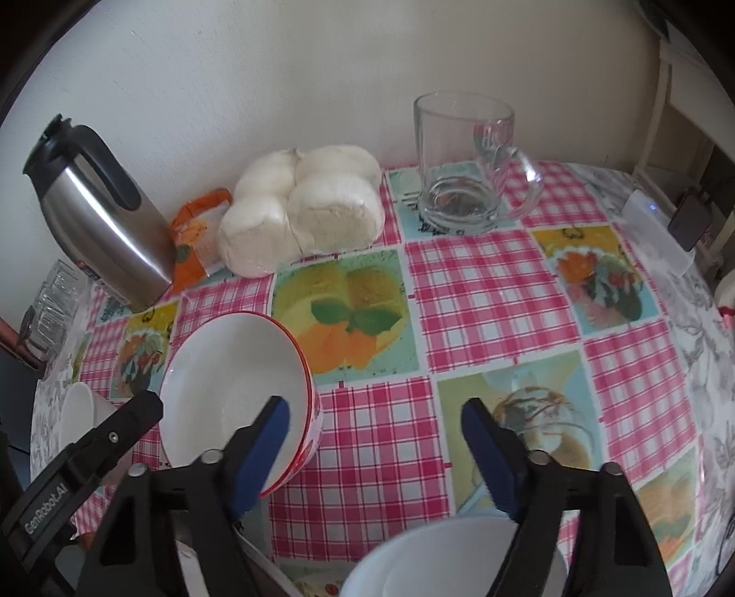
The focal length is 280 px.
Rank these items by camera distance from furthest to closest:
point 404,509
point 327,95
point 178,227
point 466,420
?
point 178,227 → point 327,95 → point 404,509 → point 466,420

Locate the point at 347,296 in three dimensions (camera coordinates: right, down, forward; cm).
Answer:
(-2.0, -2.2, 22.5)

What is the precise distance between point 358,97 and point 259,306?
0.268m

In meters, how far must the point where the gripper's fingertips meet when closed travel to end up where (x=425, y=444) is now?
0.063

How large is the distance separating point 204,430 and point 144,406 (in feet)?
0.212

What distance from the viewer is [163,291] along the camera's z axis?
282 mm

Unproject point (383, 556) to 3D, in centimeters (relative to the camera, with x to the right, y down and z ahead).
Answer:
(0.5, 10.9, 9.9)

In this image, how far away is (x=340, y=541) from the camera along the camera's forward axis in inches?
5.61

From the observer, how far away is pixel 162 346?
242mm

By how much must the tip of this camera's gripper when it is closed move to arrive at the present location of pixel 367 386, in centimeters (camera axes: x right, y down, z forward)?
(-0.5, 0.6, 6.0)

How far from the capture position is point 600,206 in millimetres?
230

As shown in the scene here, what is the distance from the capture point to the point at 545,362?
17.3 centimetres

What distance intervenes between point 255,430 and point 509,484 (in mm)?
82

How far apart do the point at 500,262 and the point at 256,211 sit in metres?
0.205

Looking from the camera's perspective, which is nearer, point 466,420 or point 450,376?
point 466,420

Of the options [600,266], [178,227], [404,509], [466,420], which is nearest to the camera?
[466,420]

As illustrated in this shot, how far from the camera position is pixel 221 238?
20.6cm

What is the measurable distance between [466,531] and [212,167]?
45.7 cm

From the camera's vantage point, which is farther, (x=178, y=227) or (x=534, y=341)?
(x=178, y=227)

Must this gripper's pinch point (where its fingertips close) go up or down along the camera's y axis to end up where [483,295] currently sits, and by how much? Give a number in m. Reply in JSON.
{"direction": "up", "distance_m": 0.059}

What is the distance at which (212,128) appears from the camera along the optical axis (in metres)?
0.252

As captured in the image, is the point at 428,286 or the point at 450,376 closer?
the point at 450,376

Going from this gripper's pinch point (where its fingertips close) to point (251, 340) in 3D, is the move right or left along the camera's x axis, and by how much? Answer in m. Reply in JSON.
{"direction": "left", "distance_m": 0.078}

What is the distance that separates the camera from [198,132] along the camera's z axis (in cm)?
25.0

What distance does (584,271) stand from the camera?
20.0 cm

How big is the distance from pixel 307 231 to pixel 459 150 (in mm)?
134

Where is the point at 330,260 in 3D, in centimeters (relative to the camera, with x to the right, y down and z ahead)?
(-3.9, -5.8, 25.2)
